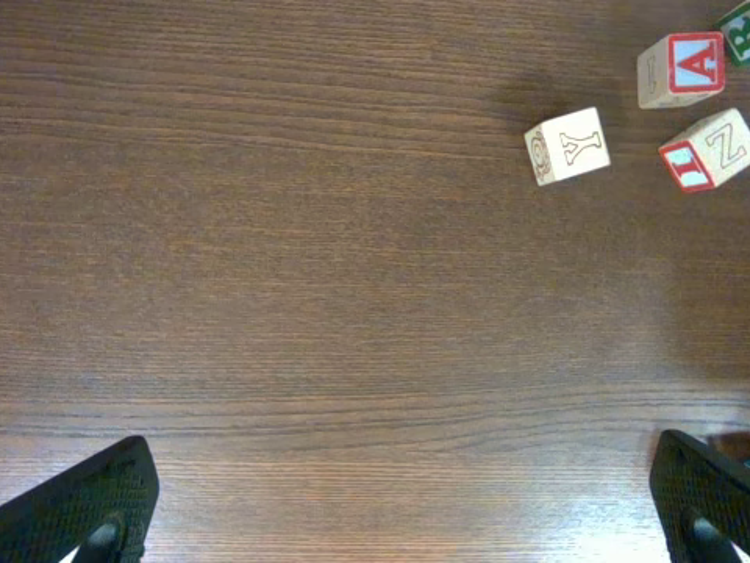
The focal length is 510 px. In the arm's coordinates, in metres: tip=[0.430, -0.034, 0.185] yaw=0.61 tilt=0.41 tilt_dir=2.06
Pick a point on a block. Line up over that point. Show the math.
Block: pixel (567, 146)
Going straight down, the gripper lands at: (387, 326)
Offset right in the picture ~ 0.091 m
Offset up in the picture ~ 0.096 m
Picture right, in the arm's axes = (cos(yaw), sin(yaw)) = (cos(0.61), sin(0.61)) = (0.820, 0.573)
Picture up, in the arm's axes = (-sin(yaw), cos(yaw)) = (-0.573, 0.820)
Move = offset right * picture right + offset up * picture up = 0.091 * (0.820, 0.573) + 0.096 * (-0.573, 0.820) = (0.020, 0.131) m
Target = tip + move = (0.430, -0.034) + (0.020, 0.131) = (0.450, 0.097) m
Length of the move = sqrt(0.020**2 + 0.131**2) = 0.133 m
Lined up before the move (within 0.02 m)? 0.133 >= 0.02, so no
